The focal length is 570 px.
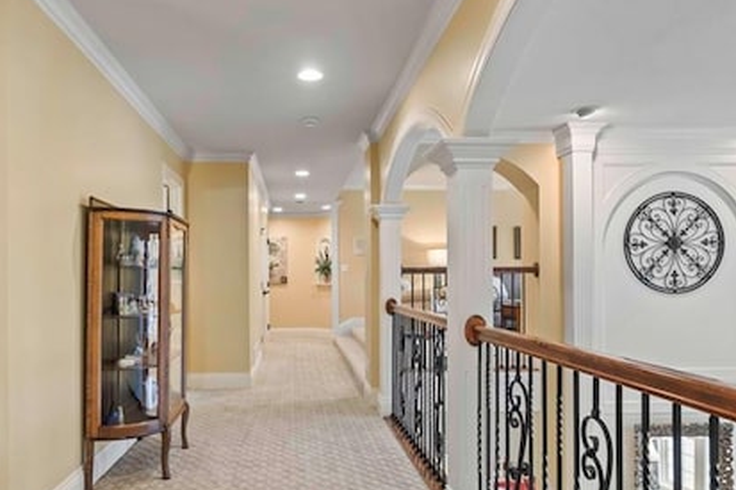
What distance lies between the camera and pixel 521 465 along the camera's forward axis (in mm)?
2068

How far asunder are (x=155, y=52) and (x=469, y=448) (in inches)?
107

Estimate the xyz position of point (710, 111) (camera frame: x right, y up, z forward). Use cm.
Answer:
(262, 103, 472)

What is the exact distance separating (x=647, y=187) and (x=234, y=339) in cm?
412

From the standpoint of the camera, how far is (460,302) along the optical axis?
266 cm

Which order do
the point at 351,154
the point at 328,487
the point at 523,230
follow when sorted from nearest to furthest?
the point at 328,487, the point at 351,154, the point at 523,230

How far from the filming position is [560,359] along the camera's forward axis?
174 cm

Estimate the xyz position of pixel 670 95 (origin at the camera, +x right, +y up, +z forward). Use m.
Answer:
(2.09, 1.04, 4.23)

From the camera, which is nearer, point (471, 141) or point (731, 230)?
point (471, 141)

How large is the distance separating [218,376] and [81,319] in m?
2.97

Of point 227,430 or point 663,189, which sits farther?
point 663,189

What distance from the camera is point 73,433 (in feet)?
8.88

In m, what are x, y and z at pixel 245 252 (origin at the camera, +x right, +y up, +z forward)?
(-1.29, -0.08, 5.75)

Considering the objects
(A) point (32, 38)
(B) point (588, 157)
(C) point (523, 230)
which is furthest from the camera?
(C) point (523, 230)

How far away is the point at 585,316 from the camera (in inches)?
197

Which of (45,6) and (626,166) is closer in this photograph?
(45,6)

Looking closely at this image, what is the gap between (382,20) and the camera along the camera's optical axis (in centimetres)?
292

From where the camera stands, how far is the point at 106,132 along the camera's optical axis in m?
3.29

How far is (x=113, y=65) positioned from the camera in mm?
3287

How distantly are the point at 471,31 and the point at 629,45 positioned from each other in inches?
49.3

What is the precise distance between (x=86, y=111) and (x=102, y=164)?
377 mm

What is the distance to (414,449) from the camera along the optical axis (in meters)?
3.66

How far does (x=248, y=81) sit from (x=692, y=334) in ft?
14.6
